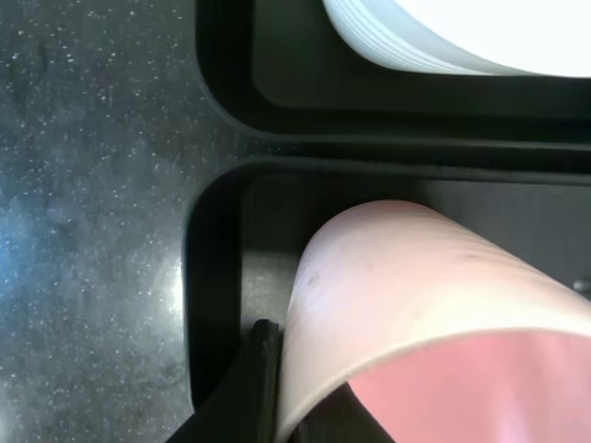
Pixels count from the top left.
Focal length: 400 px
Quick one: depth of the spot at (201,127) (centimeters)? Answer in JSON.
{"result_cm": 15.8}
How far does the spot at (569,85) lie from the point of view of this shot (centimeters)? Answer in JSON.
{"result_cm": 16.0}
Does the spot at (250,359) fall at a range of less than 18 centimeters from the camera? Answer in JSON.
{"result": true}
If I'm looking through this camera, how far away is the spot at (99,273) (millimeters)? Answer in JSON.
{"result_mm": 167}
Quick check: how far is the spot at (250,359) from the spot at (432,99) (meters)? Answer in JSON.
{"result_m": 0.125}
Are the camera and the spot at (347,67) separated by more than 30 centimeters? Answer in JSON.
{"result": false}
